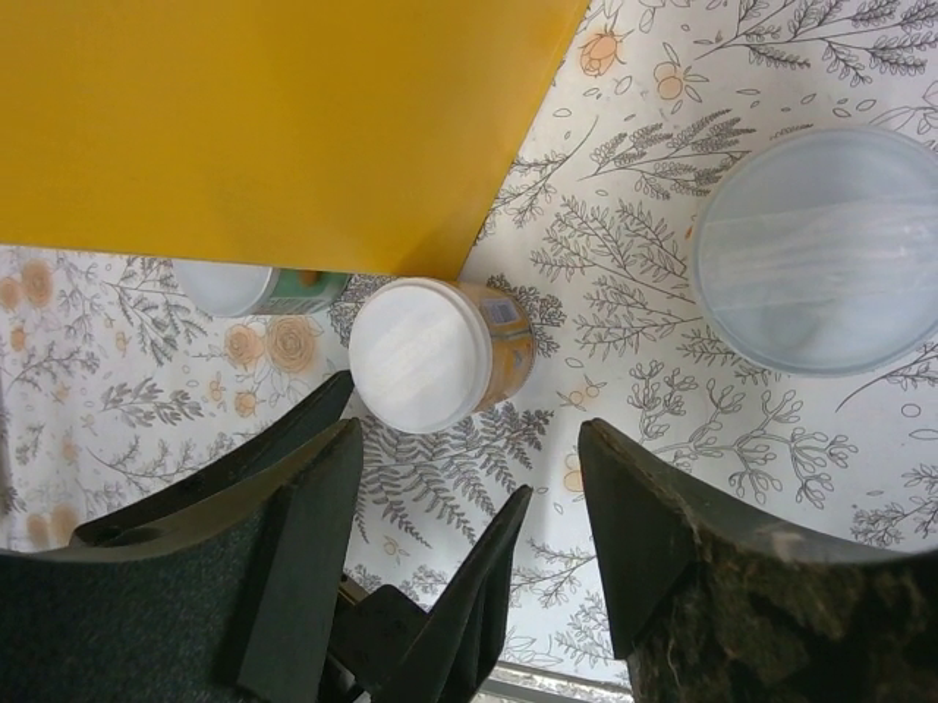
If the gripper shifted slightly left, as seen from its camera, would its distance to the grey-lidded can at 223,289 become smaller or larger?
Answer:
smaller
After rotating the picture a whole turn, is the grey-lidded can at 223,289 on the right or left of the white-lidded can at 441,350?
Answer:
left
